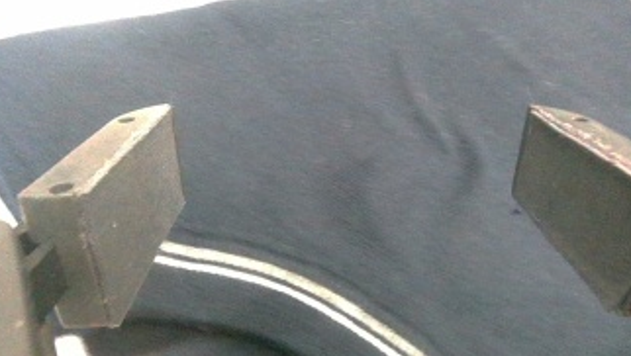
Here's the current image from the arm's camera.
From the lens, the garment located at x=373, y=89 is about 0.209 m away.
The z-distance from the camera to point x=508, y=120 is 0.216 m.
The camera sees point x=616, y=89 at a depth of 0.257 m.
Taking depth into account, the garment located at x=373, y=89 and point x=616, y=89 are 0.168 m apart.
